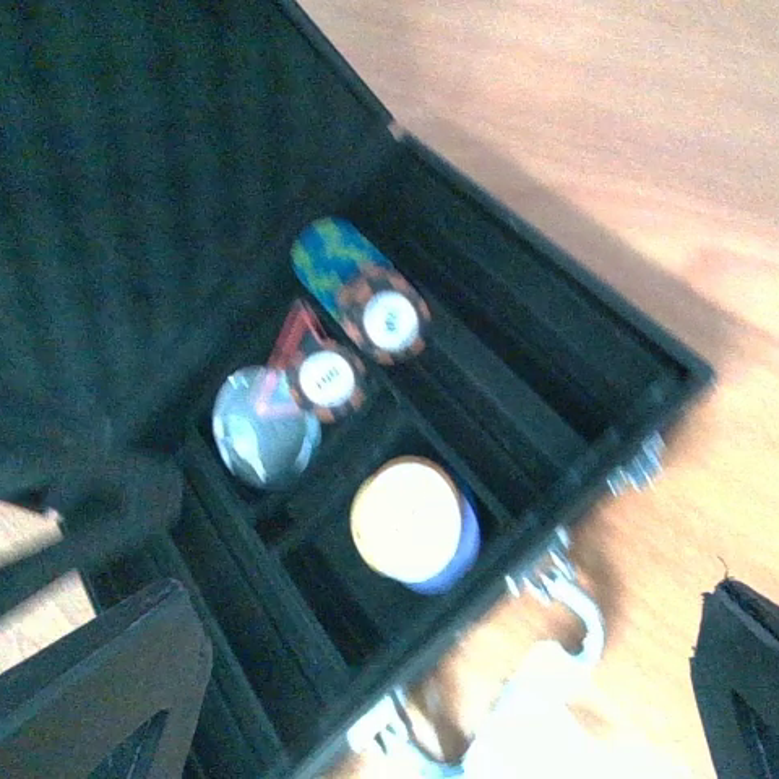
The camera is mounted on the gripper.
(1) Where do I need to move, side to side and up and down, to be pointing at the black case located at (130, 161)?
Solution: Left: 15.3 cm and up: 3.9 cm
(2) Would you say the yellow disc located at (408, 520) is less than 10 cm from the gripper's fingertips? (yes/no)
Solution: No
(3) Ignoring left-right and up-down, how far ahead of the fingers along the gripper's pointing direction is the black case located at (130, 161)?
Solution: 24.5 cm
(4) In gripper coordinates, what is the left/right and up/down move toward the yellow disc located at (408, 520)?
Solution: Left: 1.8 cm and down: 10.2 cm
